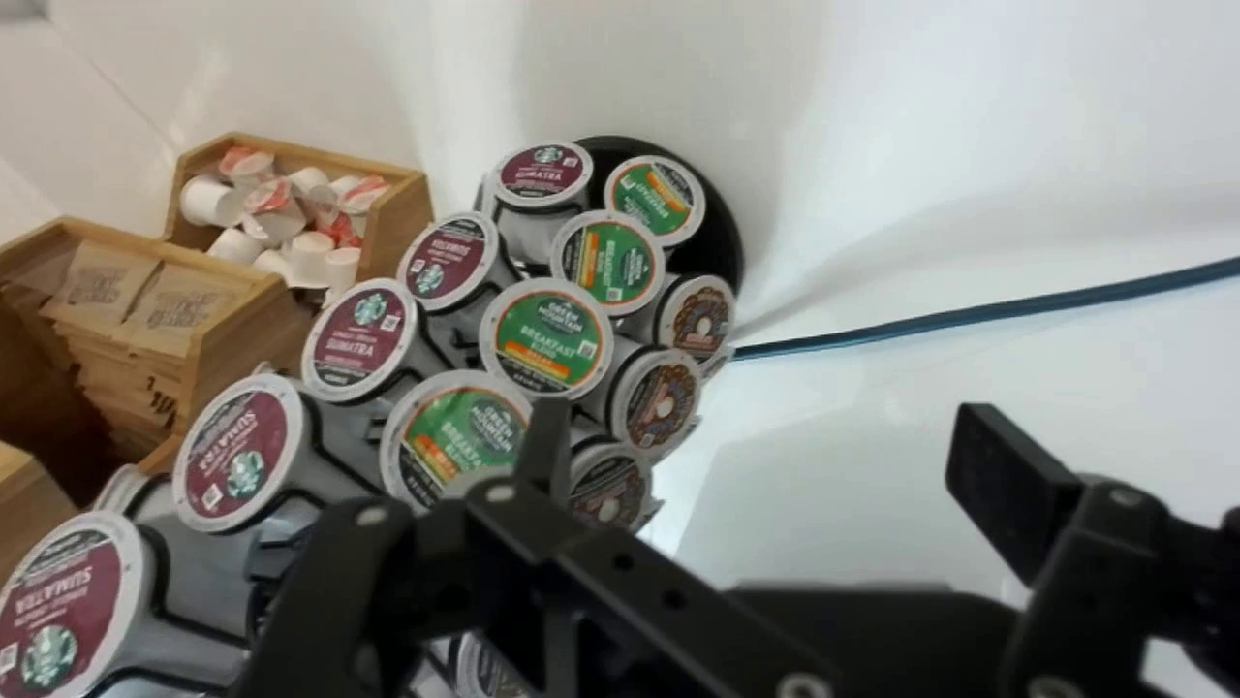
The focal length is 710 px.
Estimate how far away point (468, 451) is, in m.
0.216
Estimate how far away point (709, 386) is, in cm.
48.9
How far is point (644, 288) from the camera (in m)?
0.292
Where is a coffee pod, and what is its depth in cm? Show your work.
Pixel: (544, 331)
Endpoints: (488, 307), (607, 367)
Apparent size = √((607 − 488)² + (367 − 307)²) = 133 px
Actual size ≈ 4.7 cm
Depth = focal length × actual size ÷ apparent size = 710 × 4.7 ÷ 133 = 25.1 cm
